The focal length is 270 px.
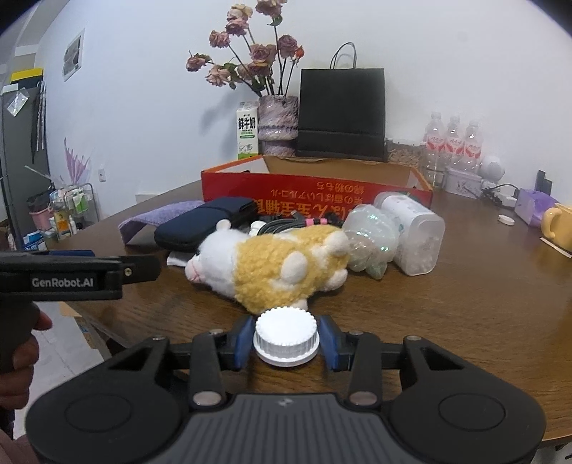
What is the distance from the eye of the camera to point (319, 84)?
662 mm

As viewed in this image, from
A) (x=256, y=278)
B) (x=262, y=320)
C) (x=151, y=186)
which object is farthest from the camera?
(x=151, y=186)

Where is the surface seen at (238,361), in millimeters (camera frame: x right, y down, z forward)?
(-18, 40, 95)

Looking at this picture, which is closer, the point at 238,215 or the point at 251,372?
the point at 251,372

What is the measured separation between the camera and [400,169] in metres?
0.484

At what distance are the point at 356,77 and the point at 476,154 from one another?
0.422 metres

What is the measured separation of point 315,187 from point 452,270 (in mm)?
199

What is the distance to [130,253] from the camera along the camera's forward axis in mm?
311

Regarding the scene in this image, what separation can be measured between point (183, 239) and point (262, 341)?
0.160 meters

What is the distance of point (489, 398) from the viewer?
4.5cm

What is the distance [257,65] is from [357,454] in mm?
811

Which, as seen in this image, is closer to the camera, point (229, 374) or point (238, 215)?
point (229, 374)

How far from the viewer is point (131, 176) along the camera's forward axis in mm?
1282

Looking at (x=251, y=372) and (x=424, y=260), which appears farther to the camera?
(x=424, y=260)

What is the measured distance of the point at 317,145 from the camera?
0.744 m

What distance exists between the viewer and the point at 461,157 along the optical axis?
62.8cm

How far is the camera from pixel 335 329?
4.49 inches

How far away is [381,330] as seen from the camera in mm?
189

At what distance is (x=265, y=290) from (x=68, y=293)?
0.123 meters

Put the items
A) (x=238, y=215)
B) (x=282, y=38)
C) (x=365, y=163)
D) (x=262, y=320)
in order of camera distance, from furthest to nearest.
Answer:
(x=282, y=38) → (x=365, y=163) → (x=238, y=215) → (x=262, y=320)

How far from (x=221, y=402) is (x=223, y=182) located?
0.363 m

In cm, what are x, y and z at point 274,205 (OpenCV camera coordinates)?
(-1.8, -7.4, 36.9)

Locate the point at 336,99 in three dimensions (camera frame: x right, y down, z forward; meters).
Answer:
(0.143, -0.457, 0.663)
